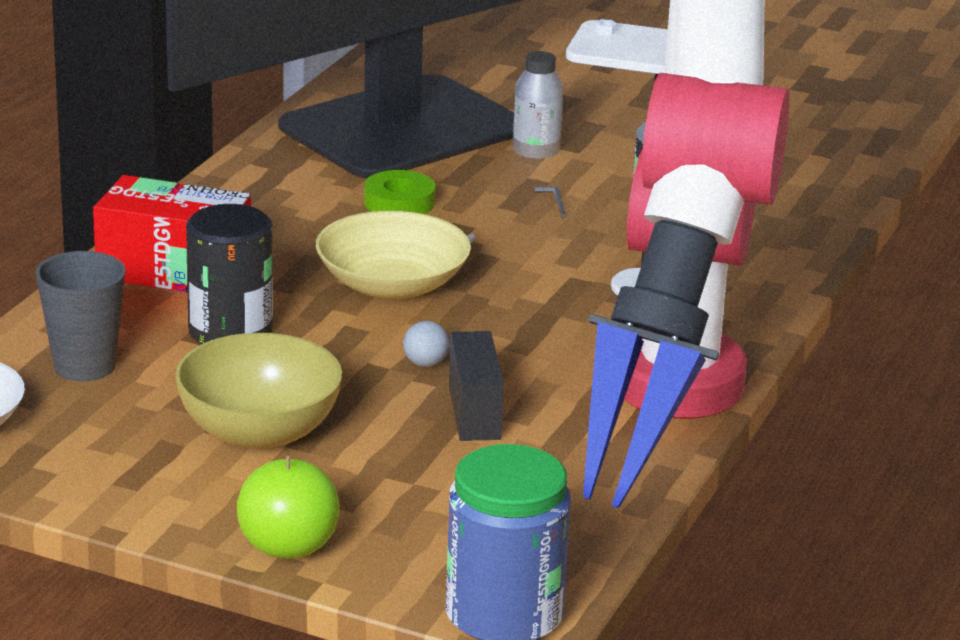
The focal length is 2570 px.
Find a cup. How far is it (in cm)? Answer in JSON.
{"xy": [82, 312], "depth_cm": 213.9}
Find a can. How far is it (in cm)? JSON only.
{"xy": [229, 272], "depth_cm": 219.5}
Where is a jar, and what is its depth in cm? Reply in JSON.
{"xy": [507, 543], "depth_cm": 181.8}
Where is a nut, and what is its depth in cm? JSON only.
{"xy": [606, 27], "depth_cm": 226.4}
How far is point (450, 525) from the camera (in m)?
1.85
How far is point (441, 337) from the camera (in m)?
2.20
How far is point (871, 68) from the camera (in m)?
2.85
